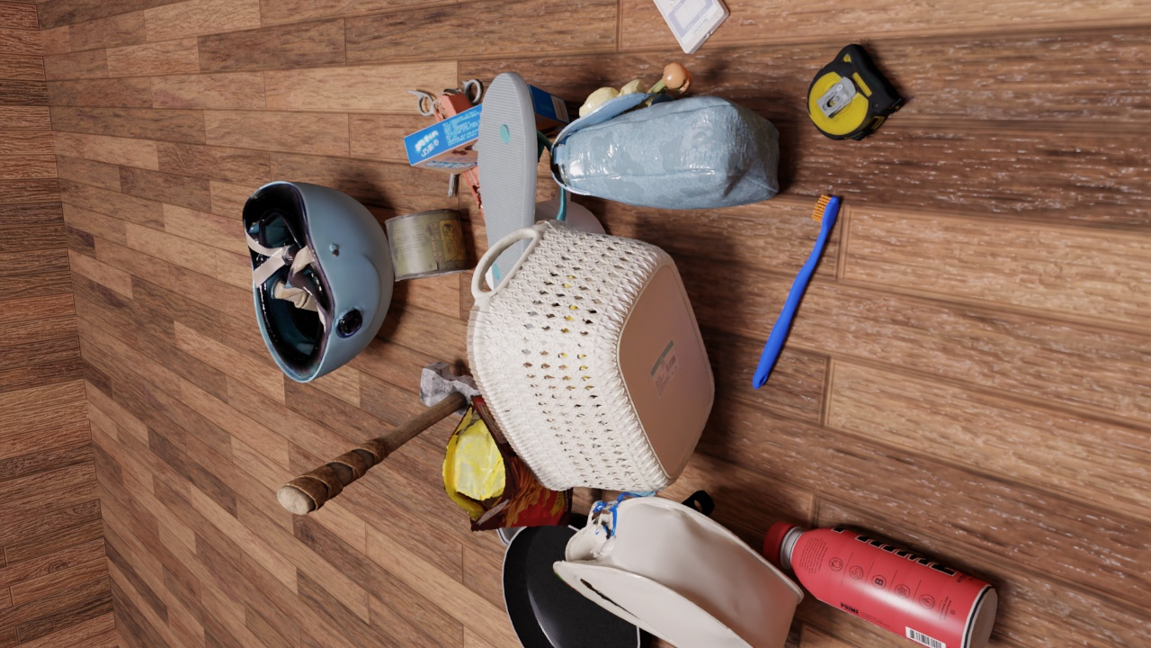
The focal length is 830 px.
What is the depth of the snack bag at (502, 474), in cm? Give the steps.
Edge pixels: (463, 415), (566, 525)
Physical size across the view ≈ 14.7 cm
Size in pixels = √((566 - 463)² + (525 - 415)²) = 151 px
Depth = focal length × physical size / size in pixels = 830 × 14.7 / 151 = 80.8 cm
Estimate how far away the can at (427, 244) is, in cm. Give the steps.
Edge pixels: (390, 250), (464, 236)
Physical size across the view ≈ 9.0 cm
Size in pixels = √((464 - 390)² + (250 - 236)²) = 75 px
Depth = focal length × physical size / size in pixels = 830 × 9.0 / 75 = 99.6 cm
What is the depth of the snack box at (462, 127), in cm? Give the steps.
Edge pixels: (409, 163), (559, 97)
Physical size across the view ≈ 16.7 cm
Size in pixels = √((559 - 409)² + (163 - 97)²) = 164 px
Depth = focal length × physical size / size in pixels = 830 × 16.7 / 164 = 84.5 cm
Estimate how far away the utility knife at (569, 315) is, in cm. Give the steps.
Edge pixels: (564, 258), (573, 389)
Physical size across the view ≈ 13.0 cm
Size in pixels = √((573 - 564)² + (389 - 258)²) = 131 px
Depth = focal length × physical size / size in pixels = 830 × 13.0 / 131 = 82.4 cm
